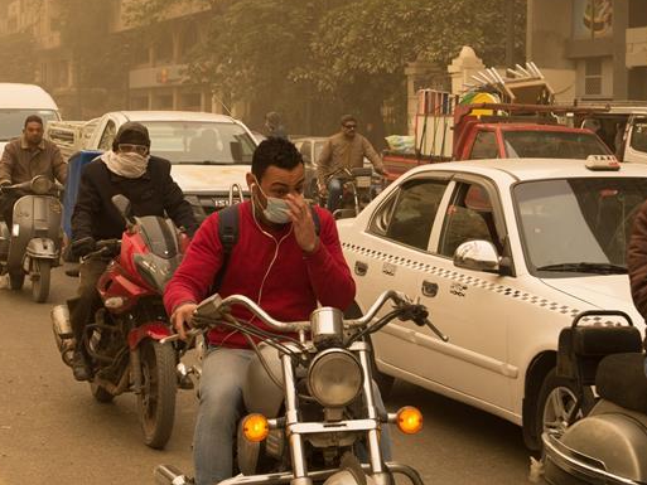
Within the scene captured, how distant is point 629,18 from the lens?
124 ft

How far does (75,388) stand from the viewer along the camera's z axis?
10.2m

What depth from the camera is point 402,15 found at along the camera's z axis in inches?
1572

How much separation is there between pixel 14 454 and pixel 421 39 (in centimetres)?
3282

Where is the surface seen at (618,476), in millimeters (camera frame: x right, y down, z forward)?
(1002, 797, 4978)

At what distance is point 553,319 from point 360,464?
112 inches

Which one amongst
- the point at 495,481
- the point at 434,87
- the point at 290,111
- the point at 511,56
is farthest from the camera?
the point at 290,111

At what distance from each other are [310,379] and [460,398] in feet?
12.6

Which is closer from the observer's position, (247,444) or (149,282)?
(247,444)

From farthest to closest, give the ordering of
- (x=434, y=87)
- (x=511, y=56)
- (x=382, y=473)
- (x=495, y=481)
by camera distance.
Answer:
1. (x=434, y=87)
2. (x=511, y=56)
3. (x=495, y=481)
4. (x=382, y=473)

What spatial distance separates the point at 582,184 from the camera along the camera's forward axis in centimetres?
828

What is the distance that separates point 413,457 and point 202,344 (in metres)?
2.75

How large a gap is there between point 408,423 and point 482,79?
2084cm

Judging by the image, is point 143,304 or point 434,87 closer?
point 143,304

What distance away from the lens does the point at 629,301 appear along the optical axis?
714cm

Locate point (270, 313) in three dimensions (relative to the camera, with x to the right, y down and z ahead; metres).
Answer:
(-0.20, 0.26, 5.49)

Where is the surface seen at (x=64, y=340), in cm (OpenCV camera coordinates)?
(-162, 61, 935)

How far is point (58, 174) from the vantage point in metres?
15.7

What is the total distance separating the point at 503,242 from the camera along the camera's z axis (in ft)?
26.3

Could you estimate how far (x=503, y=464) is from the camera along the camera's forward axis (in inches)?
312

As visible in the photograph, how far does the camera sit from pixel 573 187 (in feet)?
27.1

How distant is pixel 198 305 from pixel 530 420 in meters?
2.88

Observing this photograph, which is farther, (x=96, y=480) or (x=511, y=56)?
(x=511, y=56)
